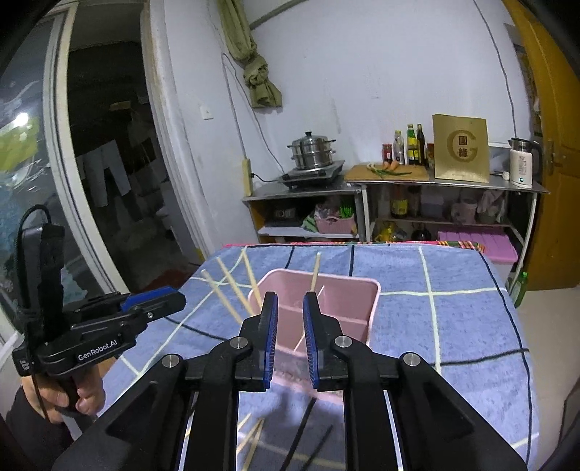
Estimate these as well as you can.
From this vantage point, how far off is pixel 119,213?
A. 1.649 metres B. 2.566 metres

B

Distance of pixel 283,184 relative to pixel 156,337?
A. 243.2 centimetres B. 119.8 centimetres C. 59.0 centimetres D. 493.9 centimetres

B

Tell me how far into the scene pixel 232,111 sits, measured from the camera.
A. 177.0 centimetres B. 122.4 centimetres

B

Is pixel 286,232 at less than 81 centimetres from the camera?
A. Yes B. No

B

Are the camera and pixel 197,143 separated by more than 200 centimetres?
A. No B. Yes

A

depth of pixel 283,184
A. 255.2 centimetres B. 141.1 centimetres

B

